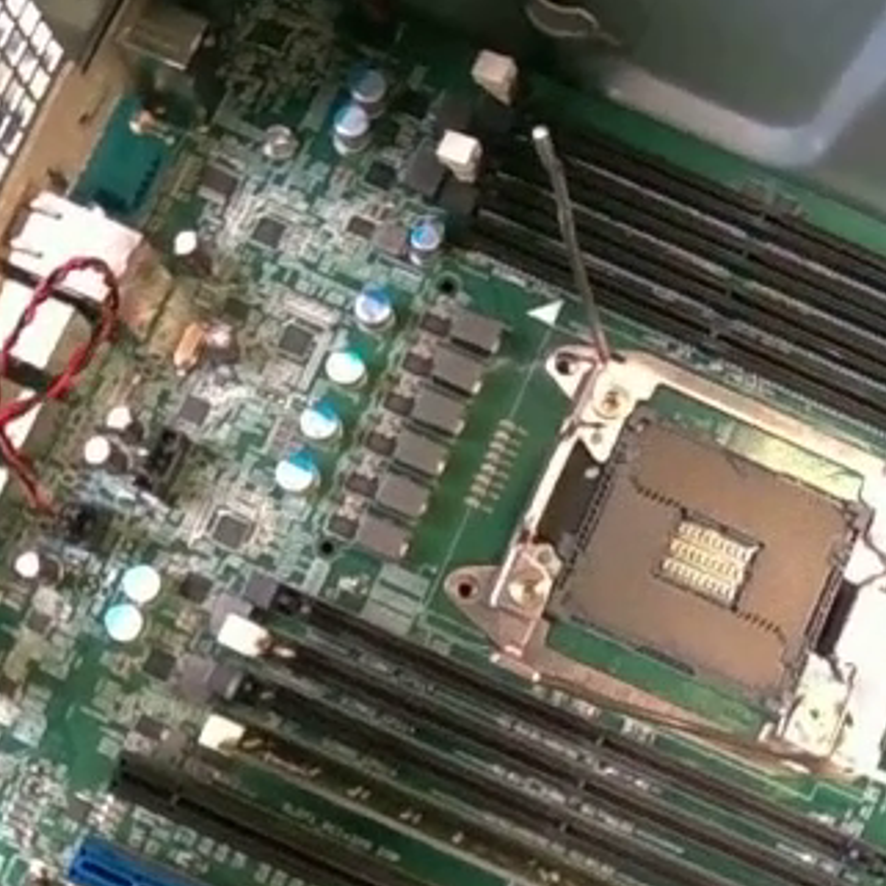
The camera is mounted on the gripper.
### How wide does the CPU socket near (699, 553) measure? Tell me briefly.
I'd estimate 66 mm.

